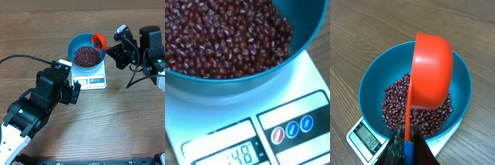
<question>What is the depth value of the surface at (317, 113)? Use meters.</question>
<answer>0.338 metres</answer>
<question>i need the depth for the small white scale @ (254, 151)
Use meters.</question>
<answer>0.317 metres</answer>
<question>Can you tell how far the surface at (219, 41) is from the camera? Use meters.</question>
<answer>0.315 metres</answer>
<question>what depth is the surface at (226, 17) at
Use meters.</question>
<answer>0.331 metres</answer>
